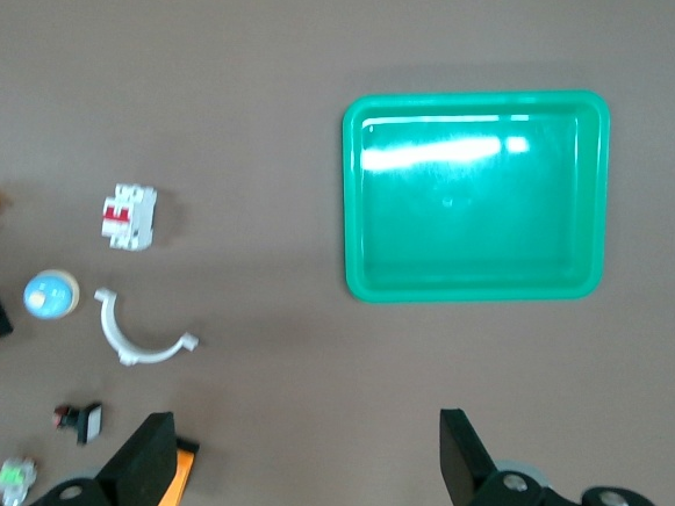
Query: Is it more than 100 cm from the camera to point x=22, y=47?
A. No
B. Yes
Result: A. No
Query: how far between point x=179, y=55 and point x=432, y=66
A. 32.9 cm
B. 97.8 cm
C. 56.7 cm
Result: A. 32.9 cm
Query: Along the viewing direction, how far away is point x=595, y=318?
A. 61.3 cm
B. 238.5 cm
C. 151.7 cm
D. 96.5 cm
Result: A. 61.3 cm
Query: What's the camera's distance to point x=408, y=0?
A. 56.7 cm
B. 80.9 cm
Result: A. 56.7 cm
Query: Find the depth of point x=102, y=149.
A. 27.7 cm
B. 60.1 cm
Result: B. 60.1 cm
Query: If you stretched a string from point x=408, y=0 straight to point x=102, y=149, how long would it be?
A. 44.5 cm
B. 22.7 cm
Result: A. 44.5 cm
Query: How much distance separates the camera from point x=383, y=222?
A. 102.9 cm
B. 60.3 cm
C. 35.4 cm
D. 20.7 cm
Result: B. 60.3 cm
